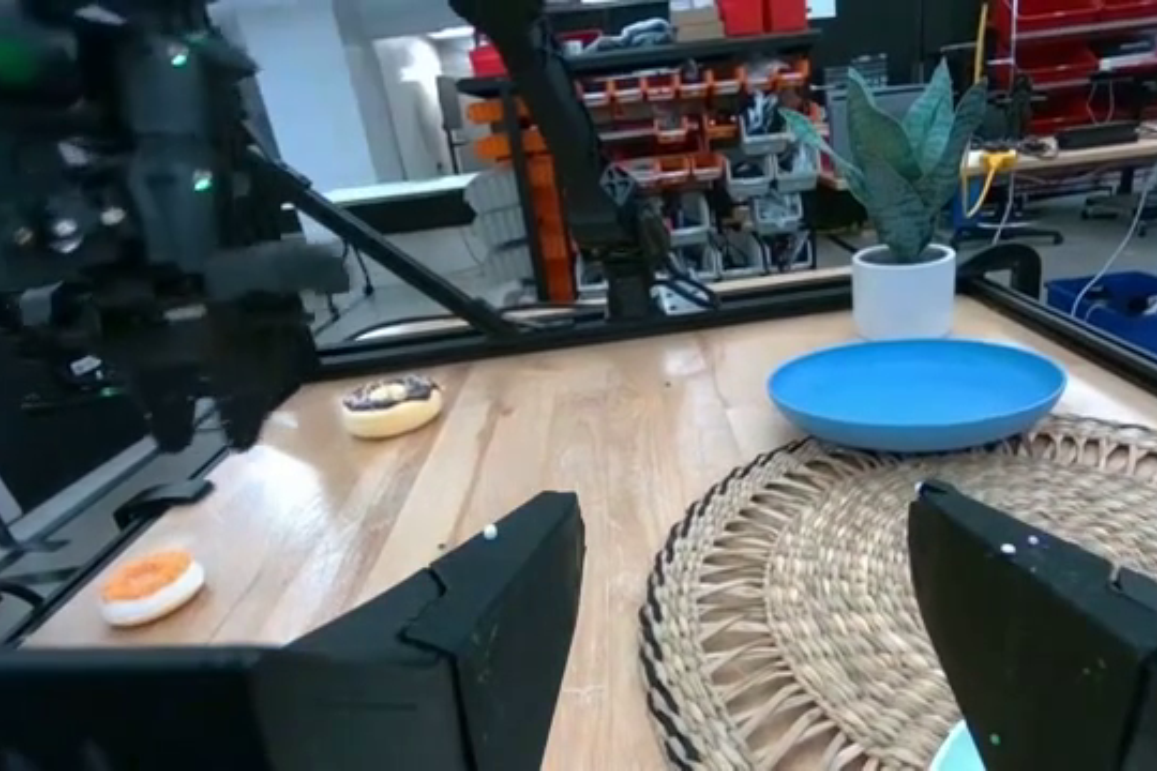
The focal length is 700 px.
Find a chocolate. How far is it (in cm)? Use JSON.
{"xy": [378, 395], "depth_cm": 59.1}
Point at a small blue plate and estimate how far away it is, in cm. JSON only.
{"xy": [900, 395], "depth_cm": 51.4}
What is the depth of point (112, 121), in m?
0.317
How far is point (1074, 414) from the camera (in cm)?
48.1
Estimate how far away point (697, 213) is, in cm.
235.5
